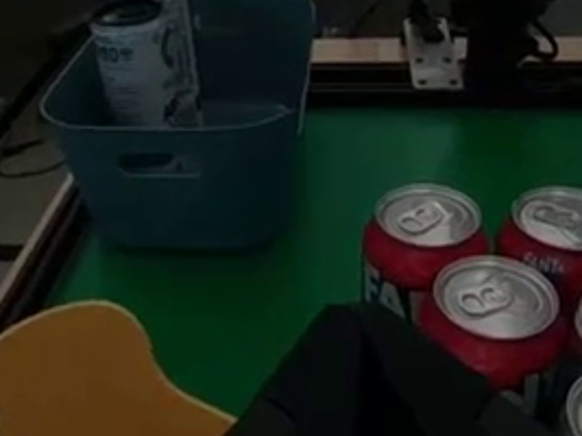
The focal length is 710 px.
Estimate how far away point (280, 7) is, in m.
0.659
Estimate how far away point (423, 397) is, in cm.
7.3
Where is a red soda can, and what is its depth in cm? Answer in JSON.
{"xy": [491, 319], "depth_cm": 30.7}
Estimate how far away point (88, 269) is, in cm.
53.6
